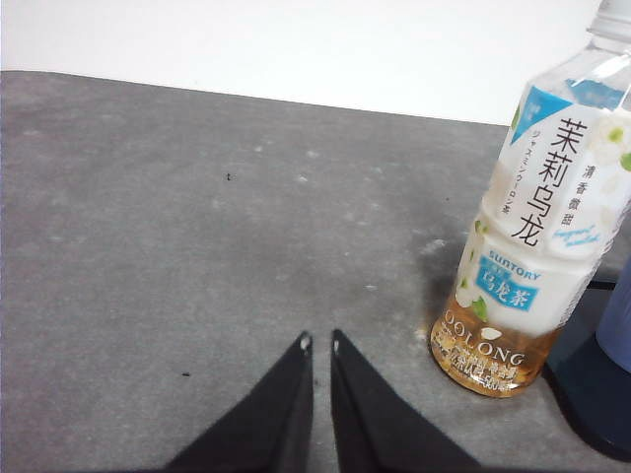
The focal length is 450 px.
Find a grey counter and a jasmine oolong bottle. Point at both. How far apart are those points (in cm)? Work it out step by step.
Grey counter: pixel (198, 247), depth ≈ 34.7 cm
Jasmine oolong bottle: pixel (537, 227), depth ≈ 19.6 cm
Difference across the image ≈ 19.0 cm
Depth difference = 34.7 - 19.6 = 15.1 cm
Total distance = sqrt(difference across the image^2 + depth difference^2) = sqrt(19.0^2 + 15.1^2) = 24.3 cm
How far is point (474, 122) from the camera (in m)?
0.747
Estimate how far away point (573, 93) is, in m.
0.175
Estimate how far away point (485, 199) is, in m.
0.214
